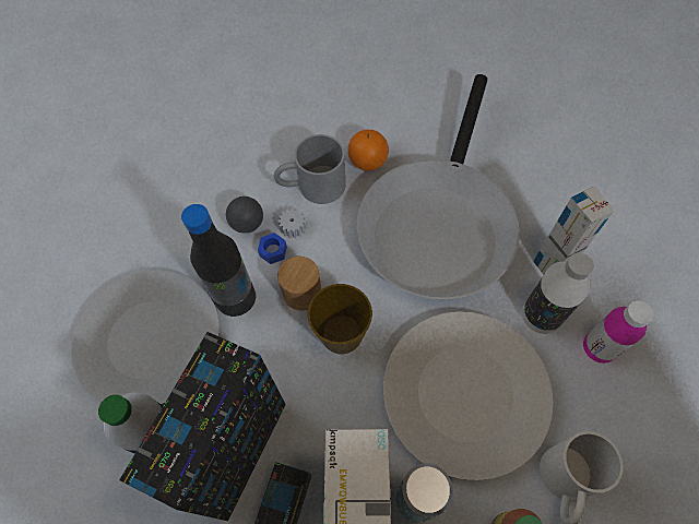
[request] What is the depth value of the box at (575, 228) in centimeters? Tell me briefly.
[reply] 72.3 centimeters or so.
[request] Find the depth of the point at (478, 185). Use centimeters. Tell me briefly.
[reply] Maybe 88.7 centimeters.
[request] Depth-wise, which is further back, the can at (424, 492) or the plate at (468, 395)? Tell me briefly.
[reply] The plate is deeper.
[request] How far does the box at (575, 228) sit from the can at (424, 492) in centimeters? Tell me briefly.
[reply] ~37.7 centimeters
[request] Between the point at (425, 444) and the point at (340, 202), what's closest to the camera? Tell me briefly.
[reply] The point at (425, 444) is closer to the camera.
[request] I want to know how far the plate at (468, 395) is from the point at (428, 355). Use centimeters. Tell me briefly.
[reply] It comes to 7.5 centimeters.
